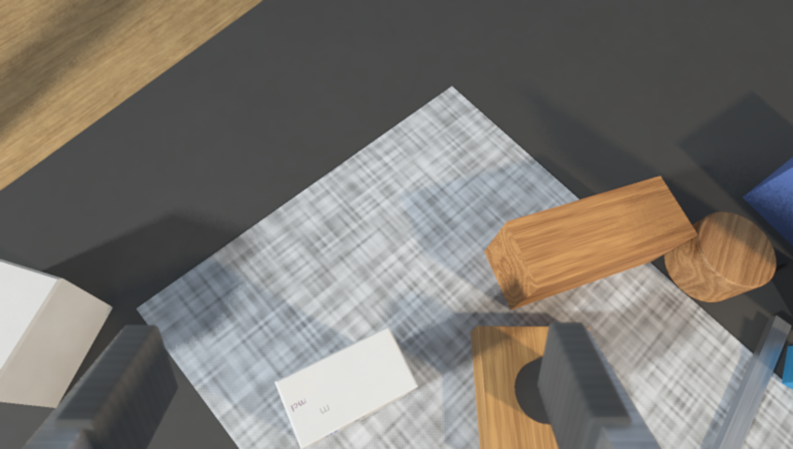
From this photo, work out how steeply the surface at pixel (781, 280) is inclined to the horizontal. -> Approx. 90°
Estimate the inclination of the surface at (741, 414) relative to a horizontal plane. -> Approx. 0°
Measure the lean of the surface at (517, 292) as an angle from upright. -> Approx. 0°
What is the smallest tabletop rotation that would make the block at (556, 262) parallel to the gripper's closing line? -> Approx. 19°
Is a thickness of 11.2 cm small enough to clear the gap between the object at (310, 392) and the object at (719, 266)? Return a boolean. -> True
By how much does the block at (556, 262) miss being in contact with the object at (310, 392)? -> Approx. 8.7 cm
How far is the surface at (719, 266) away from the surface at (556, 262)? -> Approx. 10.9 cm
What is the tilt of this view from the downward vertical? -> Approx. 25°
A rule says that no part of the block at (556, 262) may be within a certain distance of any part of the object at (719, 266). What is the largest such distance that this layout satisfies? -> Approx. 1.0 cm
